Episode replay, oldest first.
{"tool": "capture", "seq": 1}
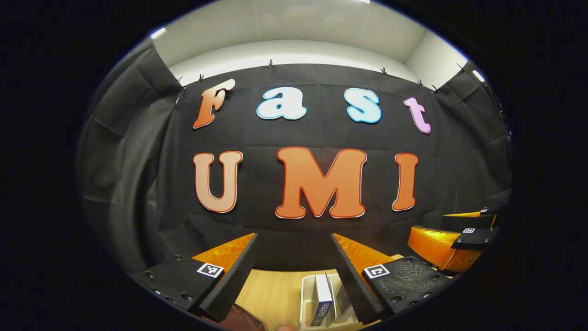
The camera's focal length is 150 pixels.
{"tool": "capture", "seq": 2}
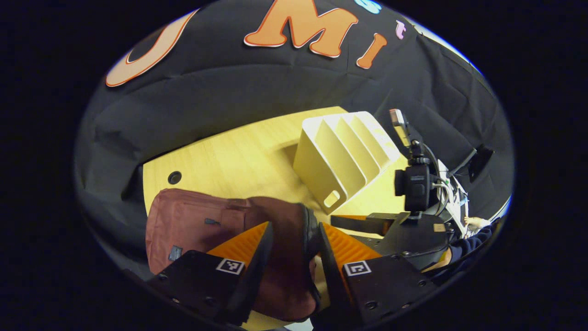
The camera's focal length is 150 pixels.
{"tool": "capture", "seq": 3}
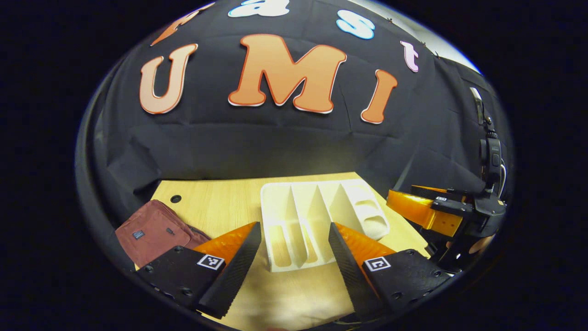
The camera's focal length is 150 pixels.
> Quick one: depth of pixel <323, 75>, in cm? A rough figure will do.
40
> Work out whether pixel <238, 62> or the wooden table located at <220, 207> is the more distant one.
wooden table located at <220, 207>
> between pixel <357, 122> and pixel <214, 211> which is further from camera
pixel <357, 122>
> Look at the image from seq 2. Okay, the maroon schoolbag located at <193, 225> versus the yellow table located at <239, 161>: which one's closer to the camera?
maroon schoolbag
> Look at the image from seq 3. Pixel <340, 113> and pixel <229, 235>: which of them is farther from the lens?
pixel <340, 113>
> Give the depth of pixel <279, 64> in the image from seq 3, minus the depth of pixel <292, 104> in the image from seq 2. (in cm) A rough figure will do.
-26
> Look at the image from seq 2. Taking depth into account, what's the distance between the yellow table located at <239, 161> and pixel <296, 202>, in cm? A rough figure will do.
24
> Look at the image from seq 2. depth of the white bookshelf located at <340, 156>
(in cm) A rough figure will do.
39
